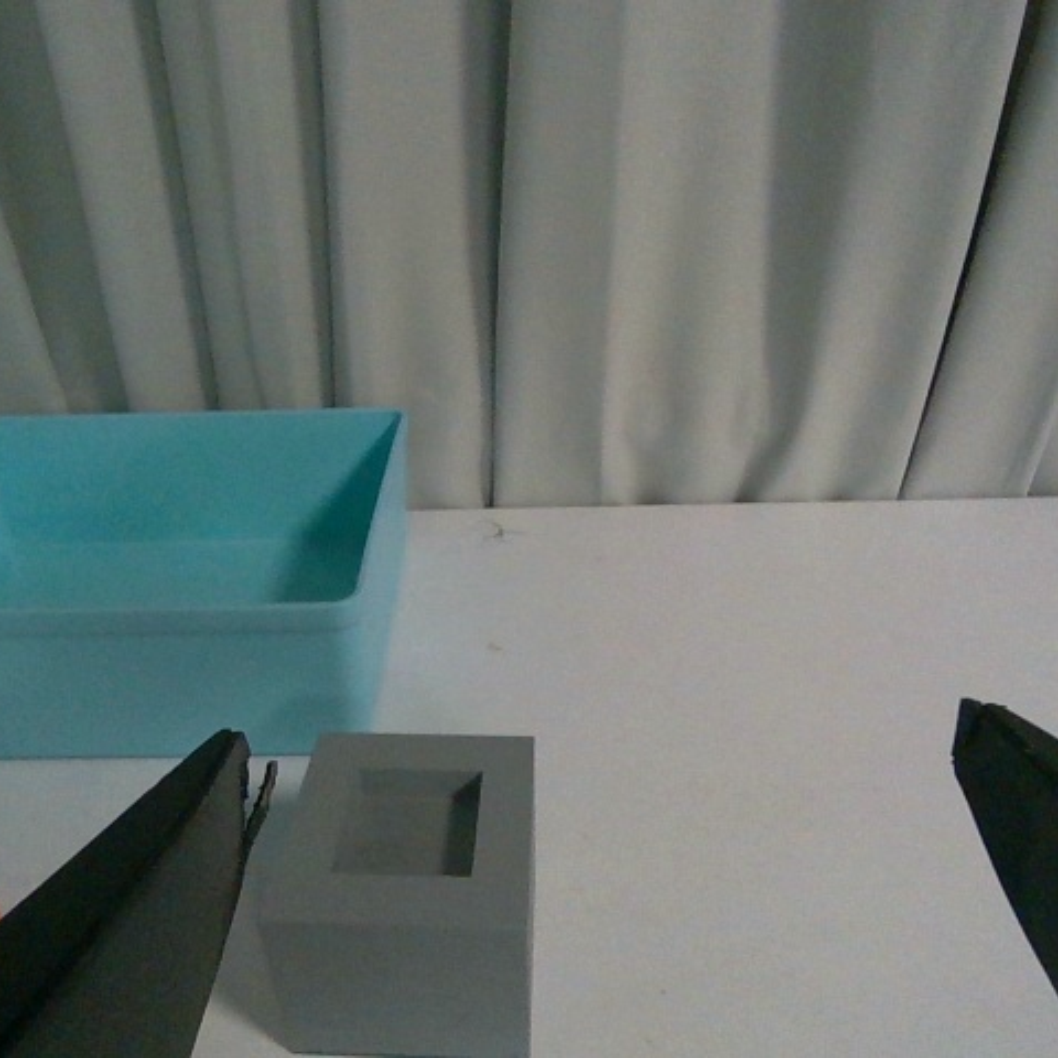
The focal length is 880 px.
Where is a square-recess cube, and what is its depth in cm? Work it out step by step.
Location: (400, 891)
Endpoints: (263, 892), (532, 897)
Size in pixels = sqrt((532 - 263)^2 + (897 - 892)^2) = 269 px
Physical size ≈ 9.0 cm
Distance from the camera = focal length * physical size / size in pixels = 880 * 9.0 / 269 = 29.4 cm
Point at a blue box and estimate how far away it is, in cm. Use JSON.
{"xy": [51, 585], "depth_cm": 60.8}
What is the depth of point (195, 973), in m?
0.086
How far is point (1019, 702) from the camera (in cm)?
49.3
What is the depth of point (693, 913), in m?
0.379
